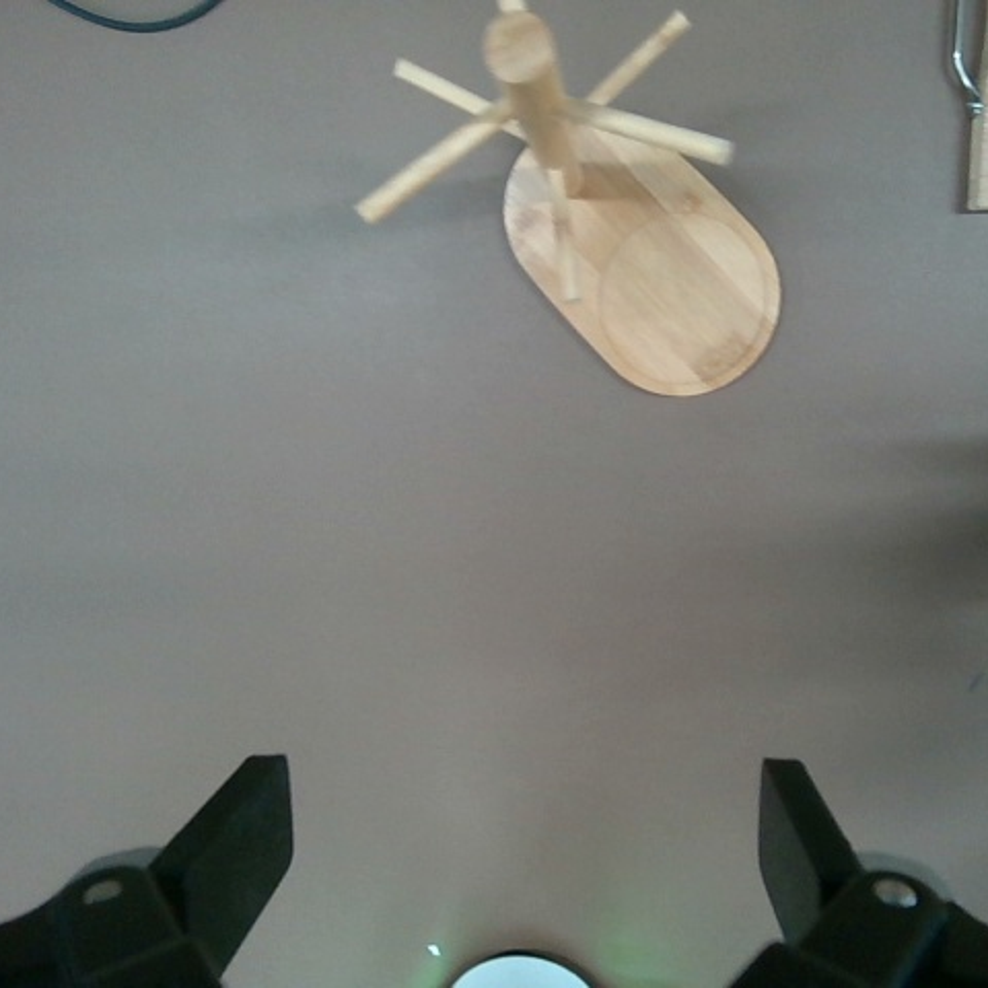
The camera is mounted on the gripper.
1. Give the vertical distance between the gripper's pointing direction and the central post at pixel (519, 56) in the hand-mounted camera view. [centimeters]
21.1 cm up
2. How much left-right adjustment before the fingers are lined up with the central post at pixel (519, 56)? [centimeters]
1.0 cm left
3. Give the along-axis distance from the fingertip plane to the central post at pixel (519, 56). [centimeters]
13.9 cm
